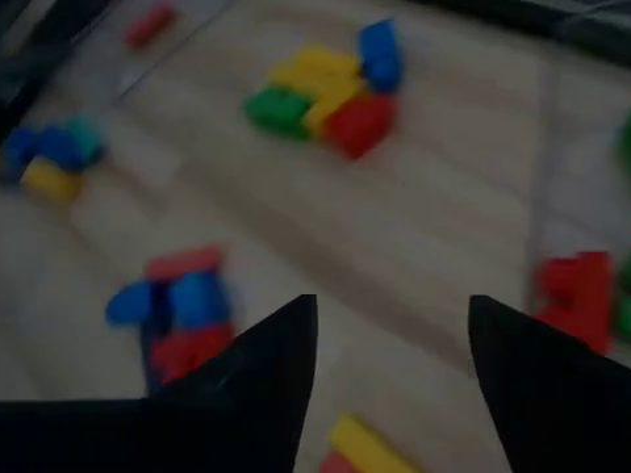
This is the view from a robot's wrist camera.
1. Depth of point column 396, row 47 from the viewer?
Around 0.37 m
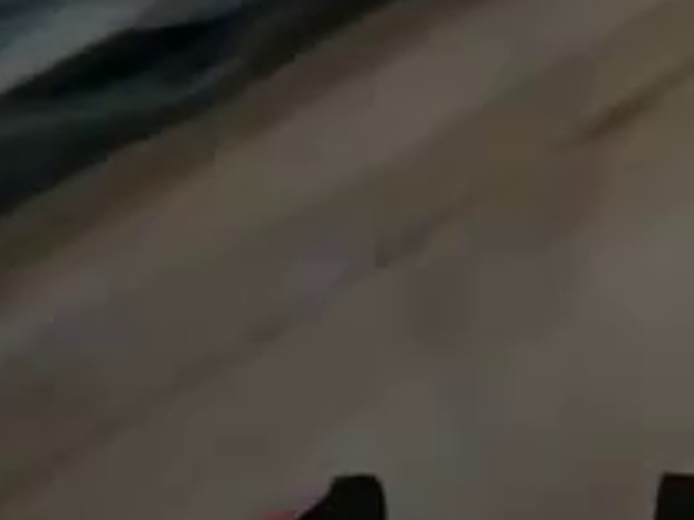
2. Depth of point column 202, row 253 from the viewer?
Around 0.29 m
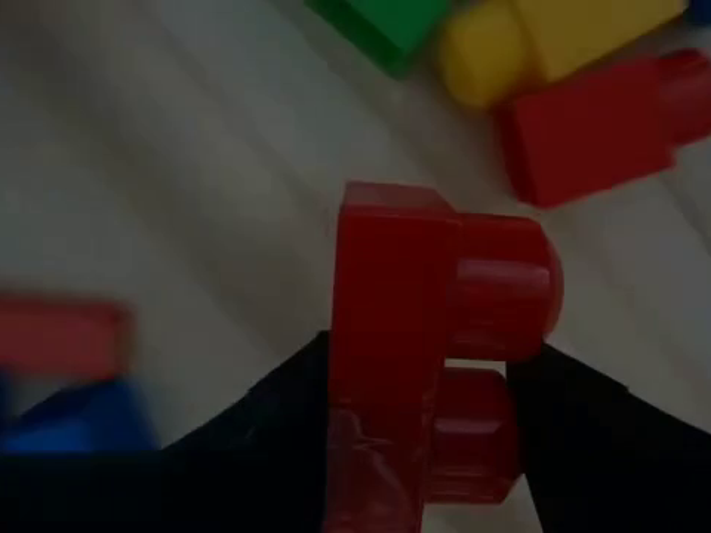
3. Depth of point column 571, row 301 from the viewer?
Around 0.17 m
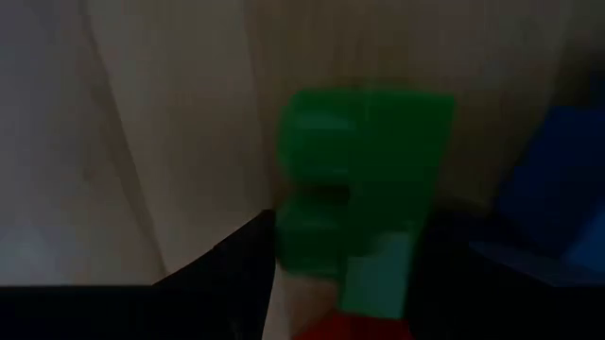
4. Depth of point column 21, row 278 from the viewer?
Around 0.12 m
